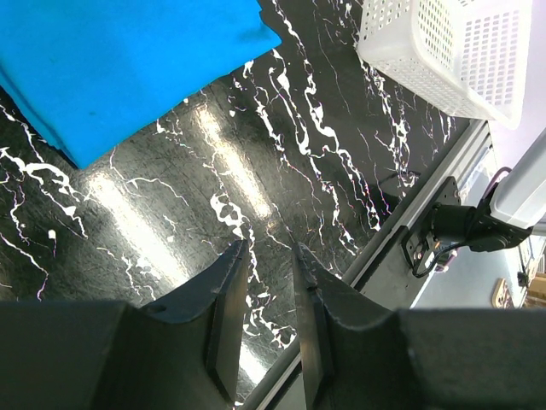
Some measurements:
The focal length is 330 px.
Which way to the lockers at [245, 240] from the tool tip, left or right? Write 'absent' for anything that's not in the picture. absent
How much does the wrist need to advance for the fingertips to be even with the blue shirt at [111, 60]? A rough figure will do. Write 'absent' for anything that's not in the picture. 145 mm
